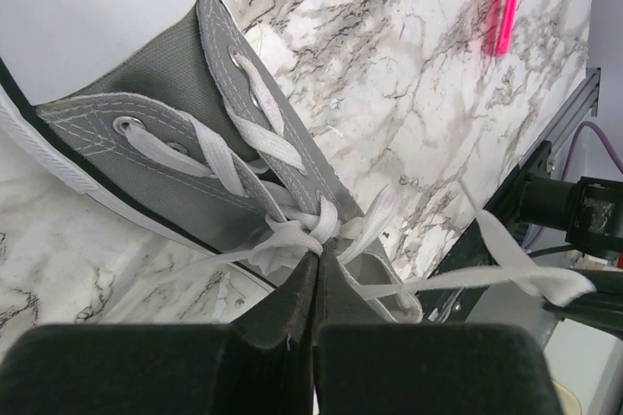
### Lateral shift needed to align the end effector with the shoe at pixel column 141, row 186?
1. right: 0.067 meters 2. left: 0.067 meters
2.

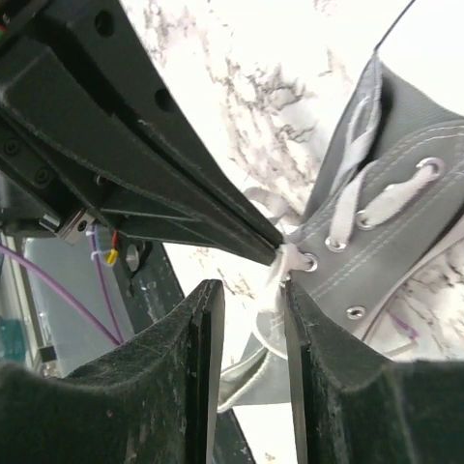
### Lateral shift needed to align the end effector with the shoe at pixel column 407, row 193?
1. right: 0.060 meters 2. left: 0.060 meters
1.

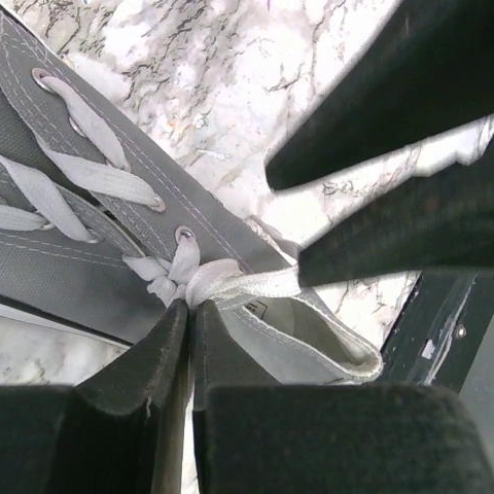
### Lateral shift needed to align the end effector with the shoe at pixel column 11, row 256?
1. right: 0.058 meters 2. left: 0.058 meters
2.

